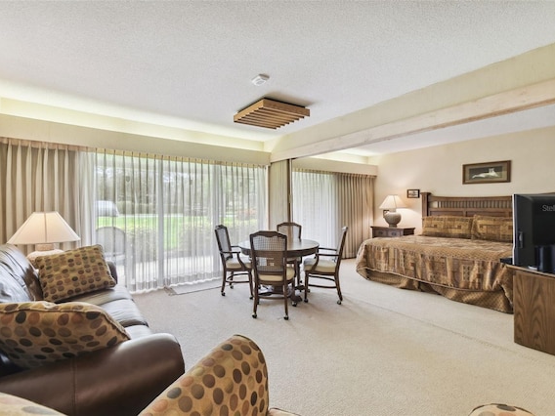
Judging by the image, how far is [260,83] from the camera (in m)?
2.92

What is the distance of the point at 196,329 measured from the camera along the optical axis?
286cm

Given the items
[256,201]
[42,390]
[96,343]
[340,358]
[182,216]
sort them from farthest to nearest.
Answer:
[256,201] > [182,216] > [340,358] > [96,343] > [42,390]

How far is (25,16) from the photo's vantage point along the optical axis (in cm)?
184

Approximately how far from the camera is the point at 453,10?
194cm

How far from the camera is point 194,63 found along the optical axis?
2.55 m

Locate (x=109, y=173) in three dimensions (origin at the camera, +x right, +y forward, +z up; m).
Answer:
(-2.38, 3.92, 0.49)

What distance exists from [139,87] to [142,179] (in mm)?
1550

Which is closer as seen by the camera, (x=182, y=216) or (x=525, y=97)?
(x=525, y=97)

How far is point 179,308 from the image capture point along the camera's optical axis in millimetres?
3461

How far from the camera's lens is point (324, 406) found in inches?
71.1

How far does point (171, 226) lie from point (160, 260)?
0.55 metres

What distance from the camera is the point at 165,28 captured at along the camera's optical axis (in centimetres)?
203

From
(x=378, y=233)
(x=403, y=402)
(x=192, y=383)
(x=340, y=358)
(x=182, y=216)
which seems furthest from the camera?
(x=378, y=233)

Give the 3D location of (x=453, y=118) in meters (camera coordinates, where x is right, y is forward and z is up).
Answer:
(1.75, 2.92, 0.89)

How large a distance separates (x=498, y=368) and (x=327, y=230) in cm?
439

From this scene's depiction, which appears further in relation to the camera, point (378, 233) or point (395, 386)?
point (378, 233)

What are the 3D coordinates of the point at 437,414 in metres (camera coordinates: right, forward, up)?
(0.96, 1.76, -1.25)

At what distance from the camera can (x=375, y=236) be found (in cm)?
683

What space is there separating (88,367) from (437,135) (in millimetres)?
5737

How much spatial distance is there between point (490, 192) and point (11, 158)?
7.32m

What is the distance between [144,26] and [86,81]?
4.30ft
